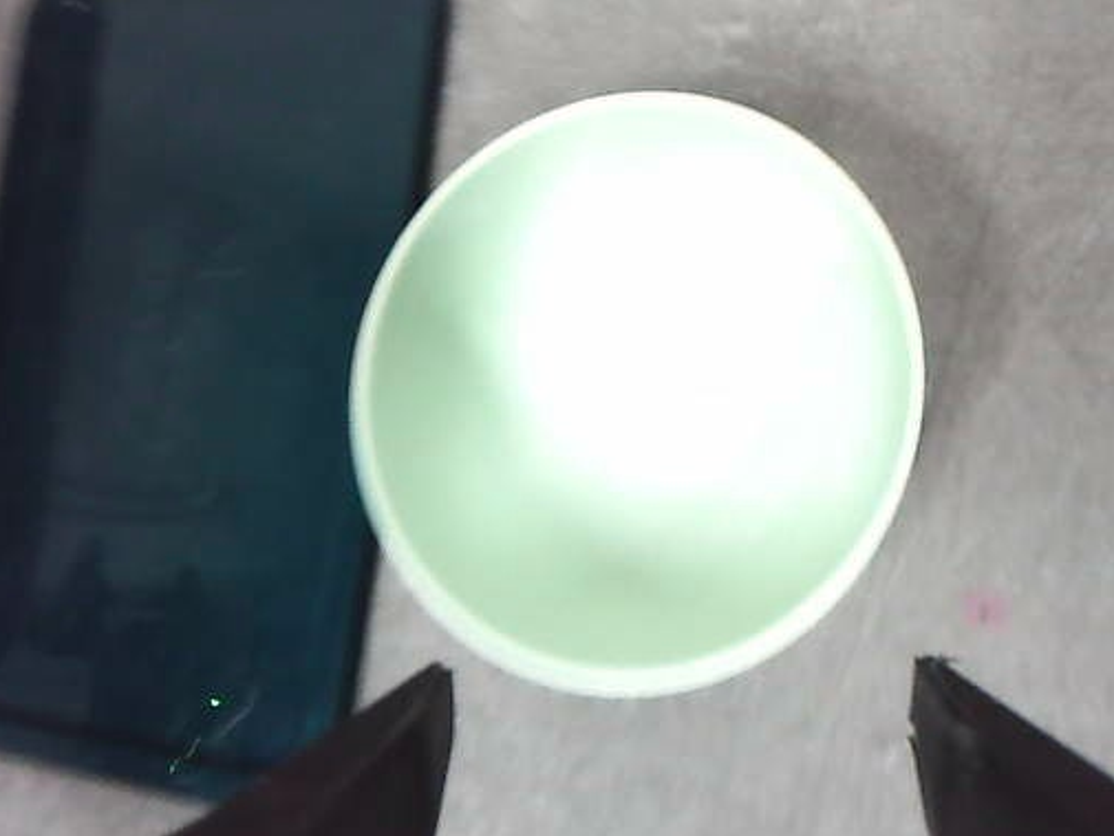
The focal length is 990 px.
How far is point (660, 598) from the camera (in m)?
0.259
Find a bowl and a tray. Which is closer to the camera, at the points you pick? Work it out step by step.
Bowl: at (640, 391), depth ≈ 28.5 cm
Tray: at (177, 349), depth ≈ 32.0 cm
Compare the depths: 28.5 < 32.0
Closer to the camera: bowl
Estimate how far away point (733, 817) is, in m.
0.268
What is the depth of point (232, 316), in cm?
31.6
